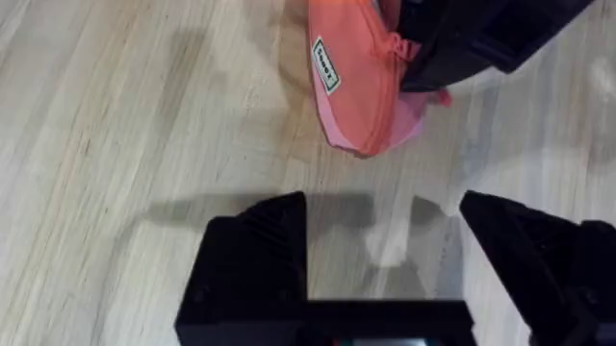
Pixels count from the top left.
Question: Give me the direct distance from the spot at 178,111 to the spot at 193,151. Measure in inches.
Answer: 1.4 in or so.

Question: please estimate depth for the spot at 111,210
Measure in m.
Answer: 0.259 m from the camera.

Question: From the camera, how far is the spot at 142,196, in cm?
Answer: About 26.2 cm.

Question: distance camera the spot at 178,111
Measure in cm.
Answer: That's 27.5 cm.

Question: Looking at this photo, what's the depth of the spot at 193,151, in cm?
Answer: Roughly 27.1 cm from the viewpoint.

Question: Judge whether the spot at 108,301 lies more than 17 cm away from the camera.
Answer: yes

